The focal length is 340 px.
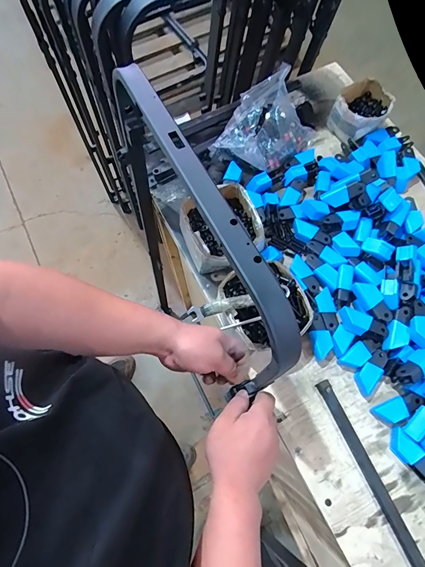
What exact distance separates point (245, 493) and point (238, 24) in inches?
43.97

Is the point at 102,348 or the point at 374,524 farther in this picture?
the point at 374,524

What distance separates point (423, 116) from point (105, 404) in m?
2.42

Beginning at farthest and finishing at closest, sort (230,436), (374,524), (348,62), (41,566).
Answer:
(348,62) → (374,524) → (230,436) → (41,566)

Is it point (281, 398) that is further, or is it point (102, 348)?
point (281, 398)

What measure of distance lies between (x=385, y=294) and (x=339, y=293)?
0.261 ft

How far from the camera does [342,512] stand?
0.53m

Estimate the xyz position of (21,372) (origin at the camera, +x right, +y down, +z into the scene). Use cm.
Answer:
(-15.7, 7.3, 27.7)

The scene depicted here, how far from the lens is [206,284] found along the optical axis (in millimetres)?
692

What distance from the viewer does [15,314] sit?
334 mm

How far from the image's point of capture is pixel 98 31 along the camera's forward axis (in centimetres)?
60.2

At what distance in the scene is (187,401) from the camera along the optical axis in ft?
4.42

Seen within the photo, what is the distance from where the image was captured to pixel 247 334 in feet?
1.86

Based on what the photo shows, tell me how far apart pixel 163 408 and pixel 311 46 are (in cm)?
126.5

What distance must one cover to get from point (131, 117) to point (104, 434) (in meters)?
0.51

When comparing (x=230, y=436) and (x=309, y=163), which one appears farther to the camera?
(x=309, y=163)

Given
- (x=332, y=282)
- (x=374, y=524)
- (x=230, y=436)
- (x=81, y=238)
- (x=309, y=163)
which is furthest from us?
(x=81, y=238)

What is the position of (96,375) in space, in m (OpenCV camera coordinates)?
(-0.115, 0.091, 0.336)

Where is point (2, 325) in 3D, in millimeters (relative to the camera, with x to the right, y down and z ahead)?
(-202, 41, 325)

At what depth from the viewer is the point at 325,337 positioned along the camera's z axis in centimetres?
61.4

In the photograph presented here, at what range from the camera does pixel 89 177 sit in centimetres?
172.2

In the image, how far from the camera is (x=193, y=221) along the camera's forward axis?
703 mm
